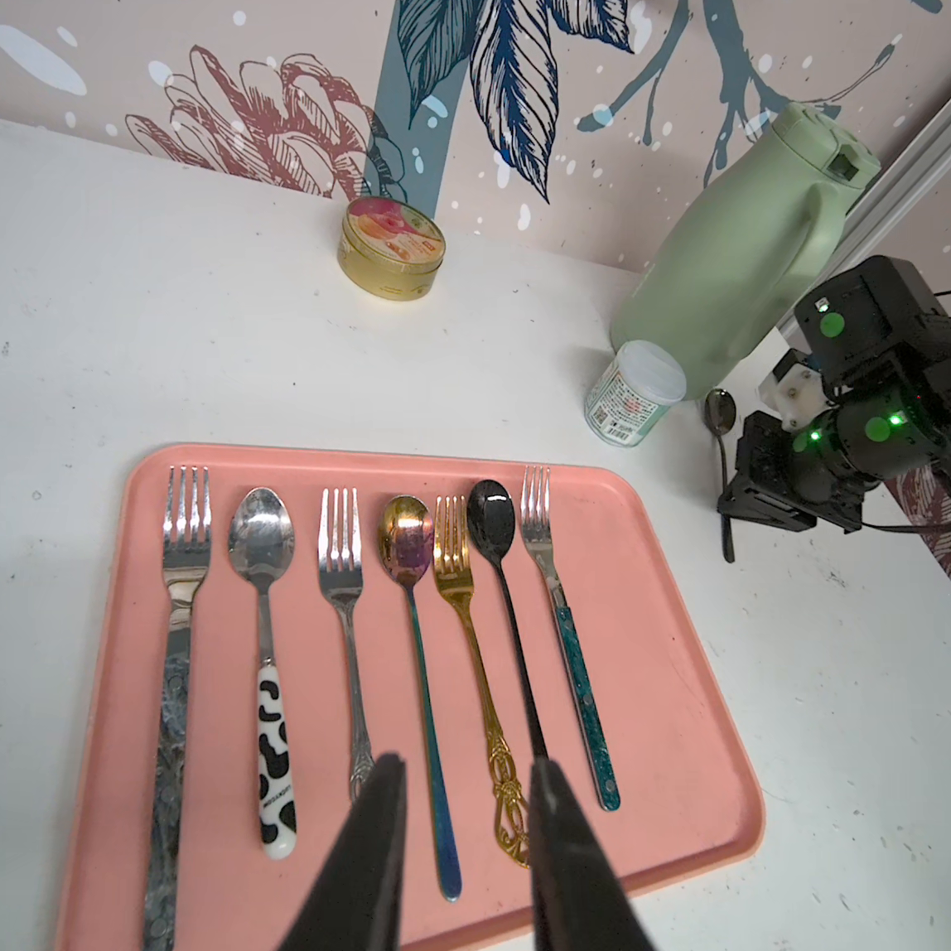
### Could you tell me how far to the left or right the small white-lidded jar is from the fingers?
14.5 centimetres right.

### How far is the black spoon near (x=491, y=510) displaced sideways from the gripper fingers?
1.3 centimetres right.

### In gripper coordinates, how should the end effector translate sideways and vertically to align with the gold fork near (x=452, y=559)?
1.4 centimetres left and 14.1 centimetres down.

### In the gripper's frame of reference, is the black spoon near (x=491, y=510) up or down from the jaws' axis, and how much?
12.0 centimetres down.

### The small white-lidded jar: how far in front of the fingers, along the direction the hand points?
39.5 centimetres.

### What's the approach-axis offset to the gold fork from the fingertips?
25.3 centimetres.

